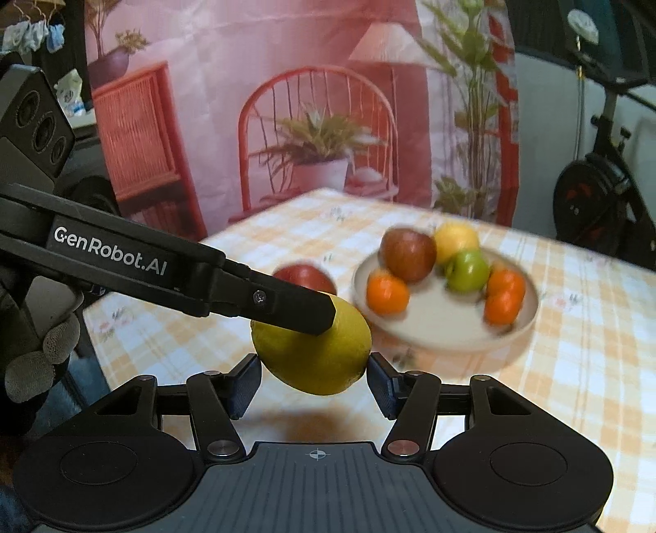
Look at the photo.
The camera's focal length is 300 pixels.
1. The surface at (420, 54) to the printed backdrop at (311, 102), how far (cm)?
34.5
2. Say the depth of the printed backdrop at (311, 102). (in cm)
64.0
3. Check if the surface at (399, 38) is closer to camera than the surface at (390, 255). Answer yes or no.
no
